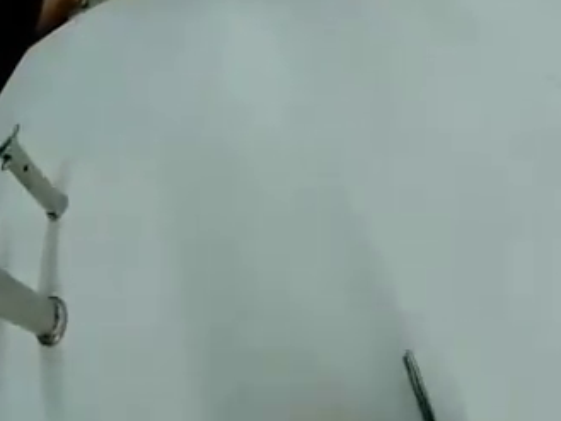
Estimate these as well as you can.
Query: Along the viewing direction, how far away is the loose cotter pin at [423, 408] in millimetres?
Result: 113 millimeters
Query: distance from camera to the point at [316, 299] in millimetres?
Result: 146 millimeters
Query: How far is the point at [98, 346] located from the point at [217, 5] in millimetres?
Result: 322 millimeters
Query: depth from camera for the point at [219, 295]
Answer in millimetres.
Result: 154 millimeters
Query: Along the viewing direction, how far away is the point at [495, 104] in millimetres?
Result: 197 millimeters
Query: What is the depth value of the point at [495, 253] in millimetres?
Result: 142 millimeters
